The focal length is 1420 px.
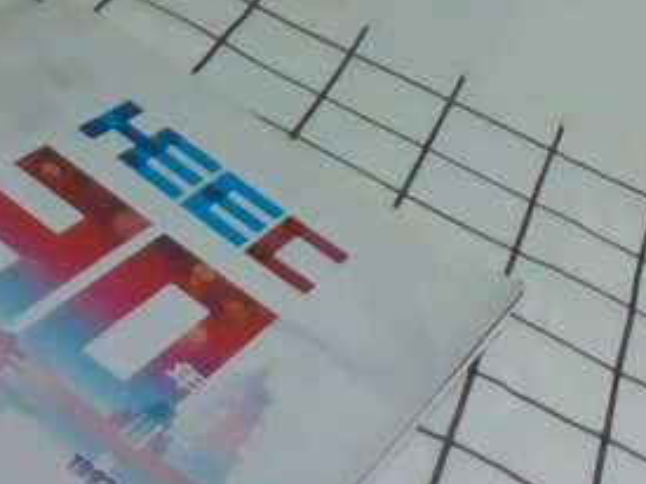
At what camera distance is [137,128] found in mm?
497

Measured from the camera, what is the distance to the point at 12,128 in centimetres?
47.0

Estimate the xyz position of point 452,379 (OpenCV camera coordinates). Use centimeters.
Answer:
(4.1, 4.4, 46.3)

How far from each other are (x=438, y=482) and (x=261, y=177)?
0.130 metres

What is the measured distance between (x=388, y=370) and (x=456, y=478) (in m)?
0.039

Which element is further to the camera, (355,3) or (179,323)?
(355,3)

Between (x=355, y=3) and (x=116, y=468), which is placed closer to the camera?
(x=116, y=468)

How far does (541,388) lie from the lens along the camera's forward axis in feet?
1.604

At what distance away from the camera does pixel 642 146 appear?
0.616m

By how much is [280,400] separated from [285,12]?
23.7 cm

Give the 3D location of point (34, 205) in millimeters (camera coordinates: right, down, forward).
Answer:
(-91, -11, 445)

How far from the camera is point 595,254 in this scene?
0.561 meters

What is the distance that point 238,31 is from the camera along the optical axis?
1.927 ft

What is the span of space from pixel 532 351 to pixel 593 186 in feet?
0.390

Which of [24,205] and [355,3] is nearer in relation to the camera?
[24,205]

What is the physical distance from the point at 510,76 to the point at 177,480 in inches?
11.60

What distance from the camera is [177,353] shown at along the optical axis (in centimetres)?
42.2

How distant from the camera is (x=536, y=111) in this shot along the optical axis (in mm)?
622

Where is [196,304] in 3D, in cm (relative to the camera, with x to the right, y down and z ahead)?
(-3.9, 1.9, 44.1)

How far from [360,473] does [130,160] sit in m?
0.138

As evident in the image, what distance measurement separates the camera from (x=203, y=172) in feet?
1.620
